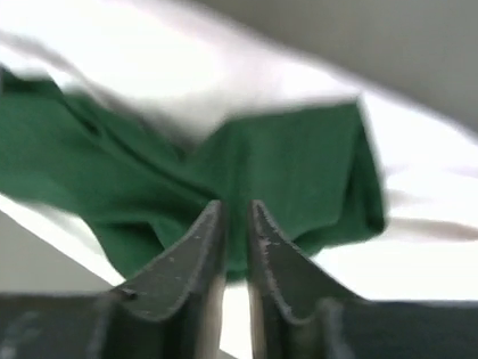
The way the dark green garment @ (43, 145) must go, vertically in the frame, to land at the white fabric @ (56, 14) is up.
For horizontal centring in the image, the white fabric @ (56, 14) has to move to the right.
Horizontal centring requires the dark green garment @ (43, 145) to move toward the right.
